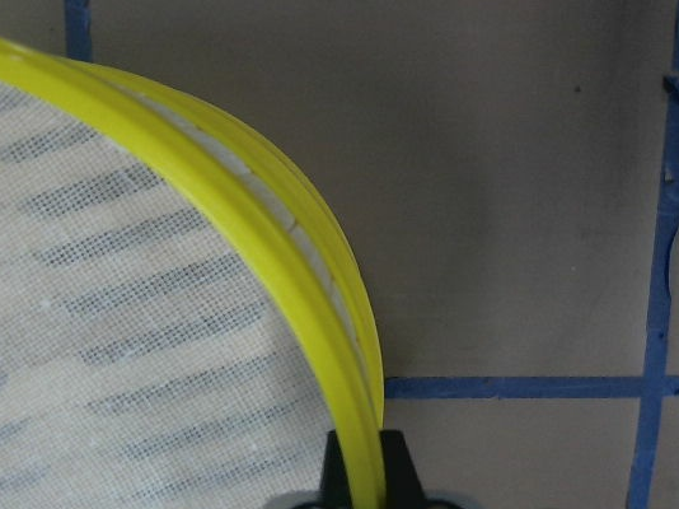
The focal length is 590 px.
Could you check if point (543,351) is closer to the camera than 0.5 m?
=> yes
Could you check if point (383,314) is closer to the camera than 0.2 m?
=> no
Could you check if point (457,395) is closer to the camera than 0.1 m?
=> no
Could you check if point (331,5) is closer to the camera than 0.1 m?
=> no
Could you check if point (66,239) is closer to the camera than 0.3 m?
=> yes
